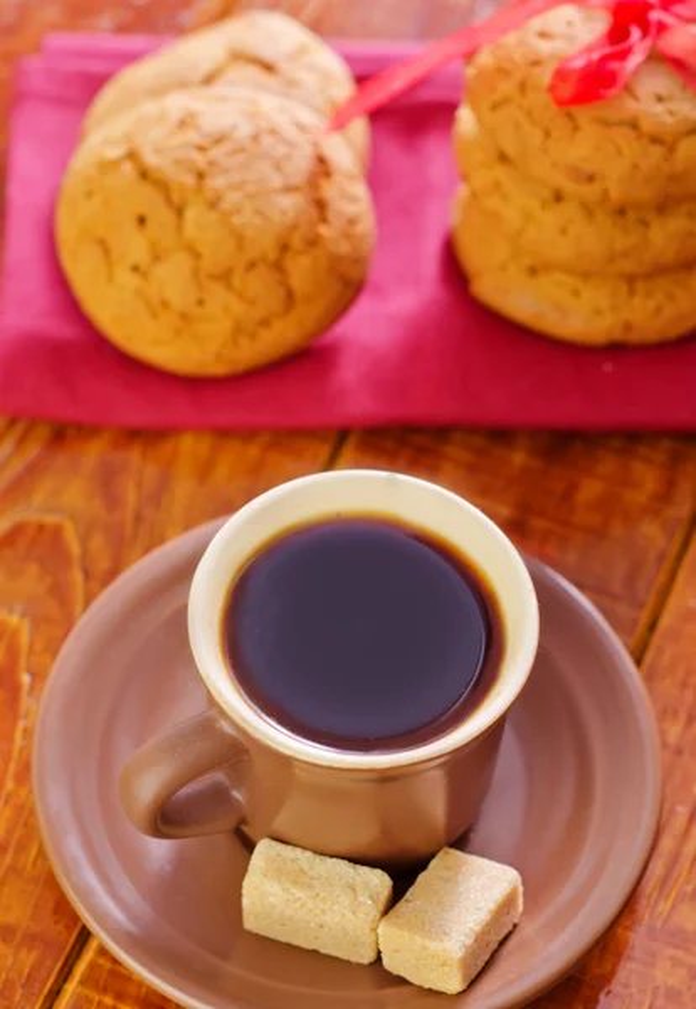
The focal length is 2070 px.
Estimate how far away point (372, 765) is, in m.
0.360
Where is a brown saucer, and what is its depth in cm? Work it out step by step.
Location: (195, 882)
Edges: (39, 801), (654, 816)
Apparent size = √((654 − 39)² + (816 − 801)²) = 615 px
True size ≈ 11.9 cm
Depth = focal length × true size / apparent size = 2070 × 11.9 / 615 = 40.1 cm
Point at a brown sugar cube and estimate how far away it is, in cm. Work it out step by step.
Location: (315, 902)
Edges: (244, 878), (379, 922)
Apparent size = √((379 − 244)² + (922 − 878)²) = 142 px
True size ≈ 2.6 cm
Depth = focal length × true size / apparent size = 2070 × 2.6 / 142 = 37.9 cm
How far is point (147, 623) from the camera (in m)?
0.425
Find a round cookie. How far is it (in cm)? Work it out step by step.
Location: (214, 229)
Edges: (59, 239), (372, 219)
Apparent size = √((372 − 59)² + (239 − 219)²) = 314 px
True size ≈ 7.4 cm
Depth = focal length × true size / apparent size = 2070 × 7.4 / 314 = 48.8 cm
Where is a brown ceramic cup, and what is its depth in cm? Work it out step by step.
Location: (303, 771)
Edges: (195, 834), (474, 508)
Apparent size = √((474 − 195)² + (834 − 508)²) = 429 px
True size ≈ 7.9 cm
Depth = focal length × true size / apparent size = 2070 × 7.9 / 429 = 38.1 cm
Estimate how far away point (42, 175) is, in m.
0.546
